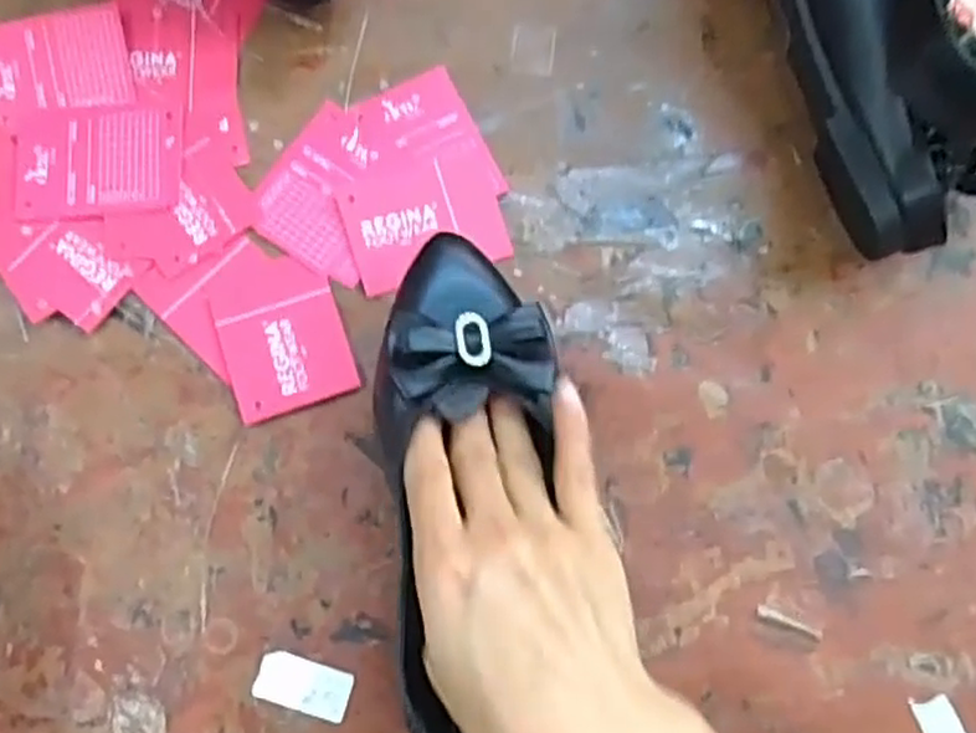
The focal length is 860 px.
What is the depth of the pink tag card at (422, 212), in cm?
40.4
